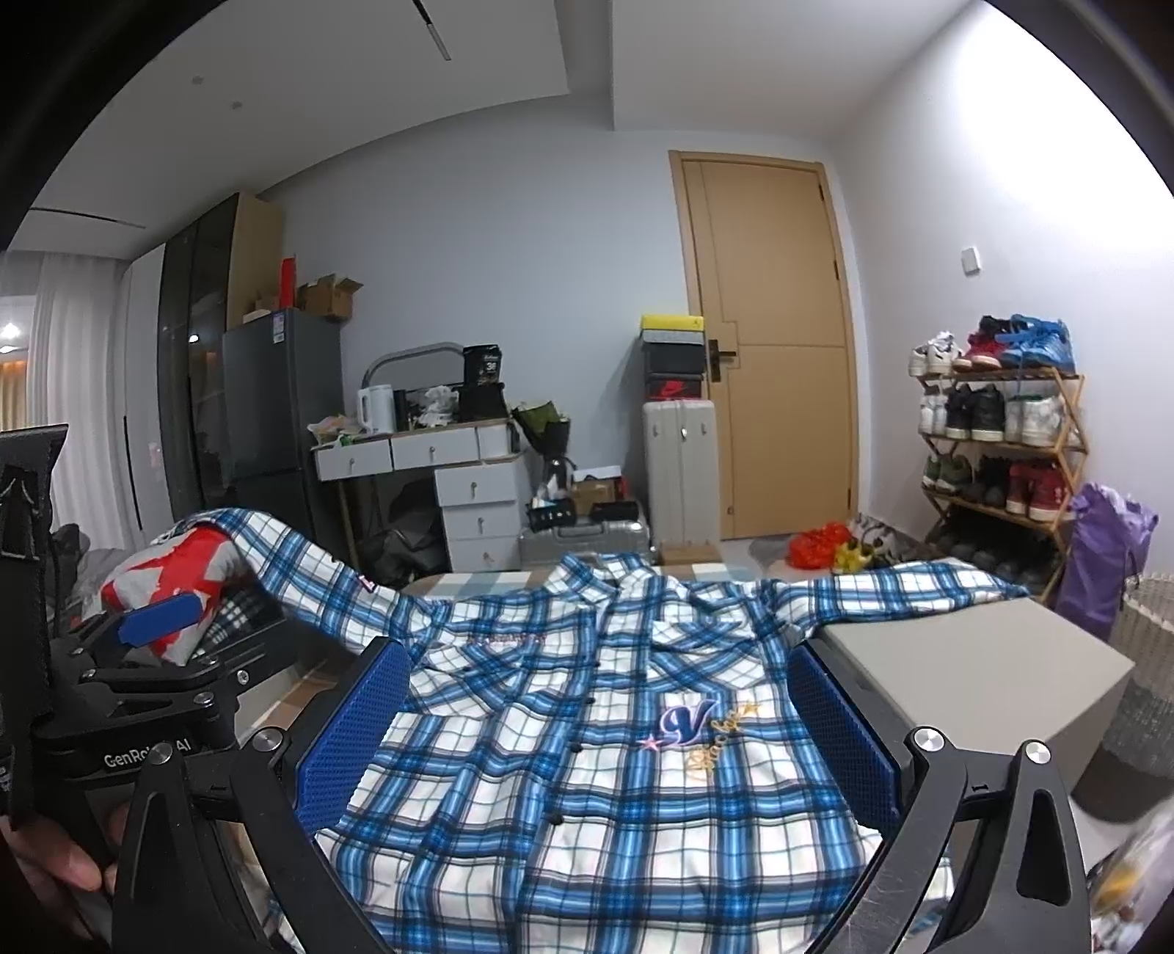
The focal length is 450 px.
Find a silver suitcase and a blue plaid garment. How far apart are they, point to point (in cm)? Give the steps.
Silver suitcase: pixel (679, 428), depth ≈ 174.3 cm
Blue plaid garment: pixel (596, 766), depth ≈ 37.4 cm
Gap in the image plane ≈ 64.1 cm
Depth gap = 174.3 - 37.4 = 136.9 cm
Total distance = √(gap in the image plane² + depth gap²) = √(64.1² + 136.9²) = 151.2 cm
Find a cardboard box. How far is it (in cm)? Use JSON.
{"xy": [328, 296], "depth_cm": 183.3}
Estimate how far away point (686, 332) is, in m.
1.757
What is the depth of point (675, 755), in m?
0.381
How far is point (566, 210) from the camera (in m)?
1.913
